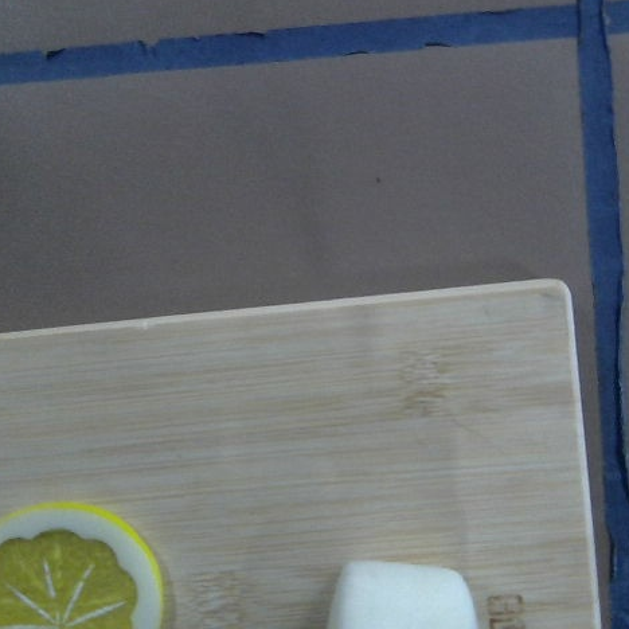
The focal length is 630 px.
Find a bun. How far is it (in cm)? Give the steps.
Pixel: (398, 598)
Edge pixels: (333, 594), (471, 594)
Size in the image = 471 − 333 = 138 px
Actual size ≈ 3.3 cm
Distance from the camera = focal length × actual size ÷ size in the image = 630 × 3.3 ÷ 138 = 15.1 cm
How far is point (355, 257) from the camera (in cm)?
18.3
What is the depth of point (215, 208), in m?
0.185
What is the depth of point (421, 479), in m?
0.168
